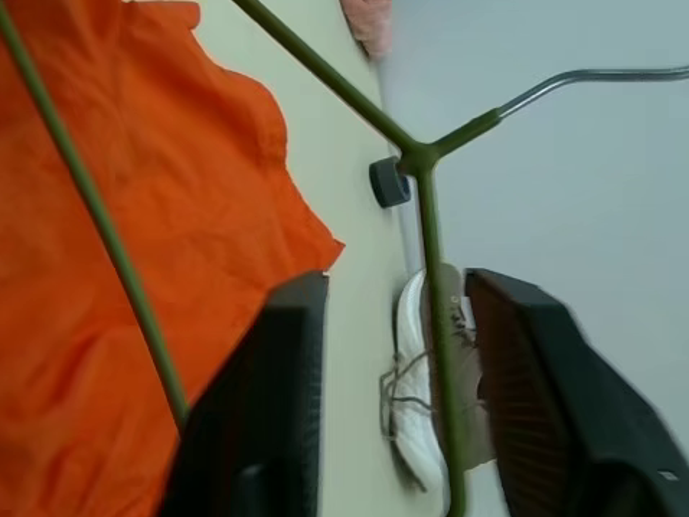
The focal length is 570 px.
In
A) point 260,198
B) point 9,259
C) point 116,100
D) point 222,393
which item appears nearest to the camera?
point 222,393

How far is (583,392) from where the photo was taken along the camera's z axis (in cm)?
6.6

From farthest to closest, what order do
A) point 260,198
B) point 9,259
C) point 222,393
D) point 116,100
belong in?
point 260,198
point 116,100
point 9,259
point 222,393

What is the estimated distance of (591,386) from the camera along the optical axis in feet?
0.219

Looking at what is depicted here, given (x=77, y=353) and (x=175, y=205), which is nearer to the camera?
(x=77, y=353)

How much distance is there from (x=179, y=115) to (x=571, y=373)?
0.307m

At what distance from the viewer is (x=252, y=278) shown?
35.8 centimetres

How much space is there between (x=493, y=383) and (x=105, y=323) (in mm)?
184

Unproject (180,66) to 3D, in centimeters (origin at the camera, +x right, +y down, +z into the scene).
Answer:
(-9.7, -11.4, 33.2)

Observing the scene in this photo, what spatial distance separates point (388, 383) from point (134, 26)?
0.367m

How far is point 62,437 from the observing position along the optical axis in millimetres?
197

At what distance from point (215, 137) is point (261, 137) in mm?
48

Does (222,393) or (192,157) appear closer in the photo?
(222,393)

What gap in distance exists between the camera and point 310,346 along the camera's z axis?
0.076m

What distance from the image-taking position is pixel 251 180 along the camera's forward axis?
1.296 feet

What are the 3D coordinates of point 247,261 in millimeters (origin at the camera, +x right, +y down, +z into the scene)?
(-61, 2, 357)

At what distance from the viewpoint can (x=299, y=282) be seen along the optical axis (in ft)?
0.310

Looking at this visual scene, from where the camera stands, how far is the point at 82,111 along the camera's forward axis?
24.6cm

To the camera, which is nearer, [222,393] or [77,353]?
[222,393]

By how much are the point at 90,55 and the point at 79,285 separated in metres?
0.111

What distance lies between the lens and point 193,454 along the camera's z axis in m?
0.065

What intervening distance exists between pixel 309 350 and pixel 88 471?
0.165 metres

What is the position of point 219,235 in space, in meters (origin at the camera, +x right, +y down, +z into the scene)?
(-0.074, -0.014, 0.338)
